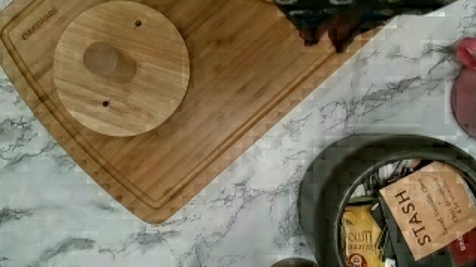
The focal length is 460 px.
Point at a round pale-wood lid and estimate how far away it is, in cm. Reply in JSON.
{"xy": [121, 69], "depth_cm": 43.5}
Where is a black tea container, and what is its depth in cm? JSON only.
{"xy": [409, 220], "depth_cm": 38.9}
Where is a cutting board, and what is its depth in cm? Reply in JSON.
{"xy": [233, 72], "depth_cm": 50.8}
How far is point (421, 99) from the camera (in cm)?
52.9
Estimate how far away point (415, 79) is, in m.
0.530
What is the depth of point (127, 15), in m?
0.485
